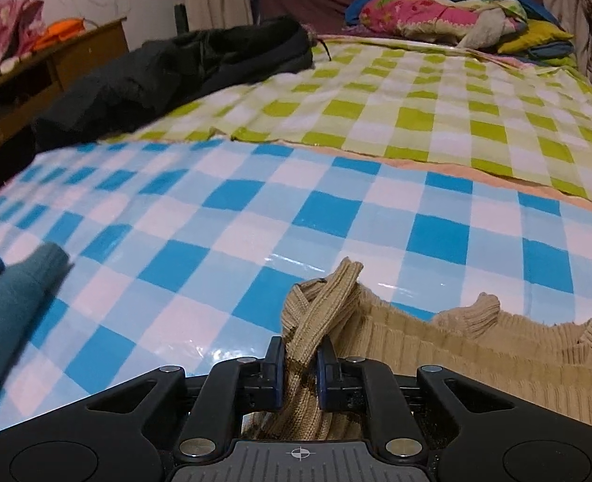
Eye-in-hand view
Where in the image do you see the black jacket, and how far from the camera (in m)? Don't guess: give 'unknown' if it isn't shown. (178,69), 0.616m
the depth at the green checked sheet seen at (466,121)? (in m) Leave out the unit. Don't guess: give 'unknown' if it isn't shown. 0.462
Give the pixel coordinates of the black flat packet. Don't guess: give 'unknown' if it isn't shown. unknown
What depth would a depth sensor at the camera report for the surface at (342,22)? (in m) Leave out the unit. 1.602
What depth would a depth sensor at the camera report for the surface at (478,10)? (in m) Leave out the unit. 1.104
